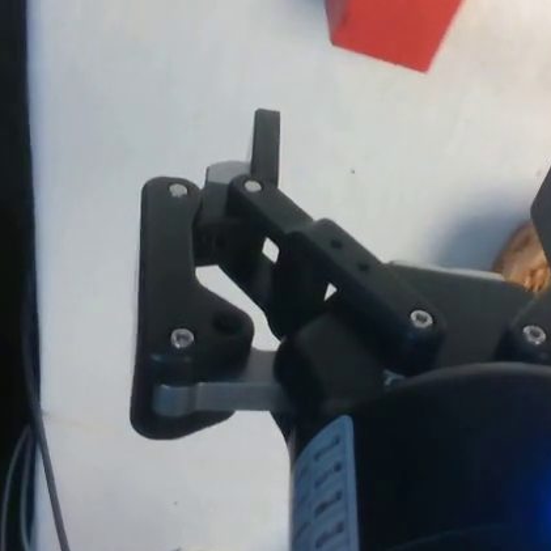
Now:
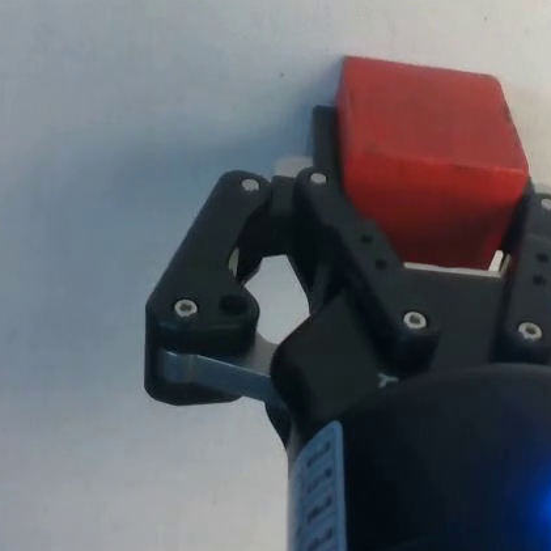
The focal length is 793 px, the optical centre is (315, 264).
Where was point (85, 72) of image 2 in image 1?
out of view
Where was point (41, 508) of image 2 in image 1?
[94, 287]
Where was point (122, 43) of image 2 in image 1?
out of view
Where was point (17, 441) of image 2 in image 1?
[90, 220]
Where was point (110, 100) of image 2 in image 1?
out of view
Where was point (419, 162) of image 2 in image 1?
out of view
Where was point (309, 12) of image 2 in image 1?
out of view
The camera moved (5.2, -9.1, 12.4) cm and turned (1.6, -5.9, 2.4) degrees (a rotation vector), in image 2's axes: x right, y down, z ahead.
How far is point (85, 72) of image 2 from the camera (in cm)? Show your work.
Match in image 1: out of view, so can't triangulate
Estimated depth ≈ 24.5 cm
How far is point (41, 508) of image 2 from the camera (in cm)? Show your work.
Match in image 1: (94, 287)
Lens distortion: small
With the camera's turn undone = (94, 287) rotated by (-1.6, 5.9, -2.4) degrees = (181, 316)
Disparity in y = 316 - 508 = -192 px
Pixels from centre = 316 - 264 = 52 px
Depth = (focal length * move down - pixels from centre * move ahead) / disparity = (793 * (-9.1) - 52 * 12.4) / (-192) = (-7216.3 - 644.8) / (-192) = -7861.1 / (-192) = 40.9 cm
